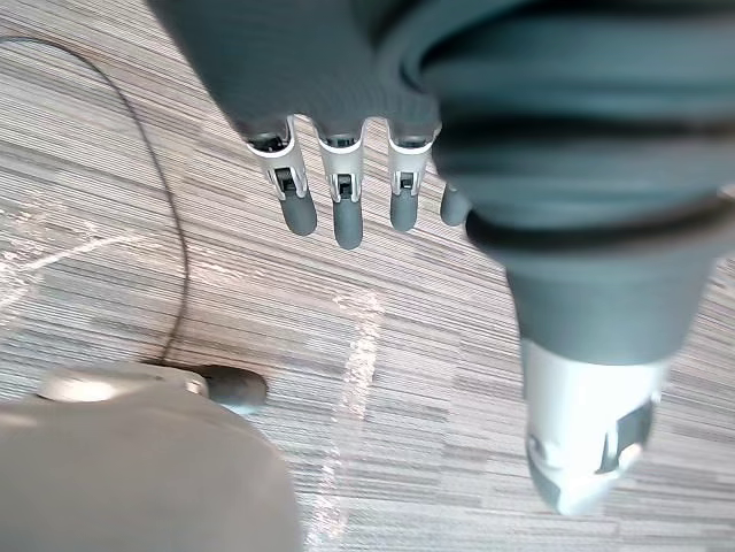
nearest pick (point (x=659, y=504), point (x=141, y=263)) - point (x=141, y=263)
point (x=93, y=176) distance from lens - 49.4cm
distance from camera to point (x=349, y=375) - 58.7cm
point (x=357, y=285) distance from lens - 61.2cm
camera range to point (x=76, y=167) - 48.8cm
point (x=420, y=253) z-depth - 66.6cm
